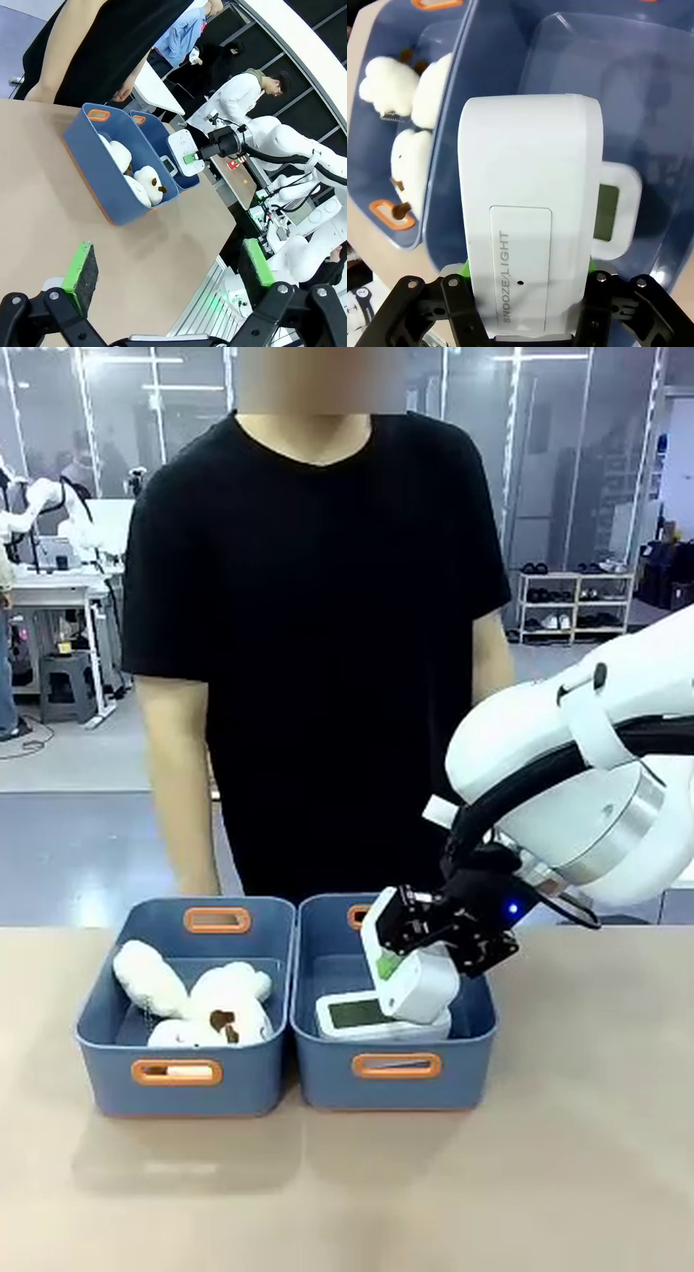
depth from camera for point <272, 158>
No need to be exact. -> ~73 cm.
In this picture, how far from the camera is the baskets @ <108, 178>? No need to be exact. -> ~51 cm.
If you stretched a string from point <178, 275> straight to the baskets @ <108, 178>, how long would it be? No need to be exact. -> ~30 cm.
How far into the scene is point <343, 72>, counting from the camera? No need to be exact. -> ~343 cm.
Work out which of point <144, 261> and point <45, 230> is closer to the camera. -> Point <45, 230>.
